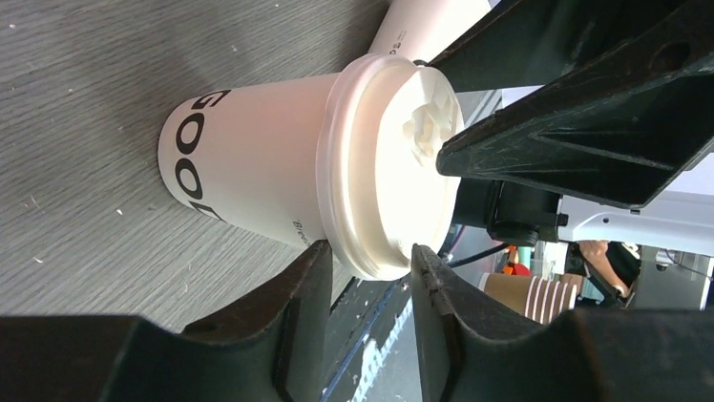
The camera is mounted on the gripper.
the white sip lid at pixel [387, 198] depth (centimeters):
13.7
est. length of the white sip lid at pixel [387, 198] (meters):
0.081
